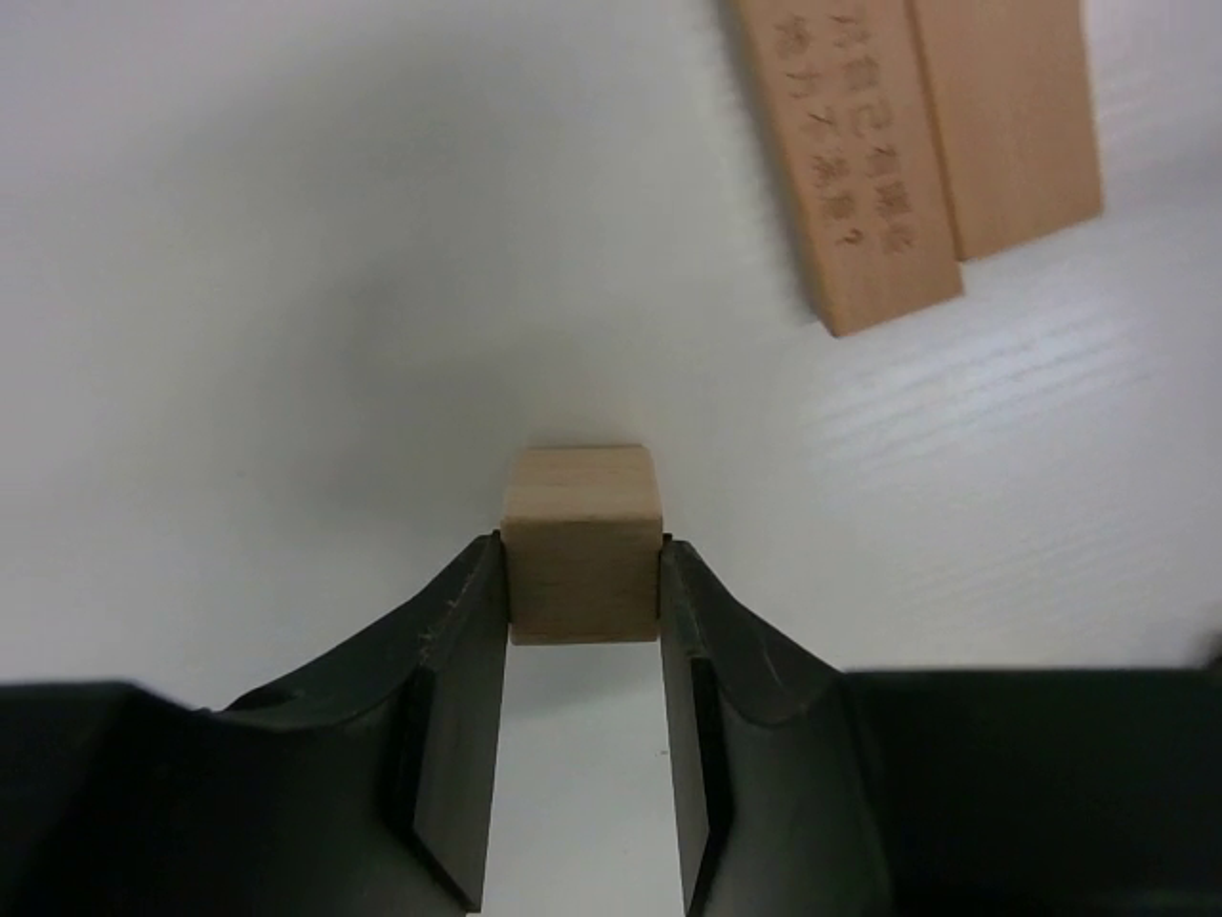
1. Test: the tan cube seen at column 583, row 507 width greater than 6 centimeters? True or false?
false
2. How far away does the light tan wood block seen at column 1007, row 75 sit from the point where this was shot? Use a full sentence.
Seen from the camera, the light tan wood block seen at column 1007, row 75 lies at a depth of 11.8 centimeters.
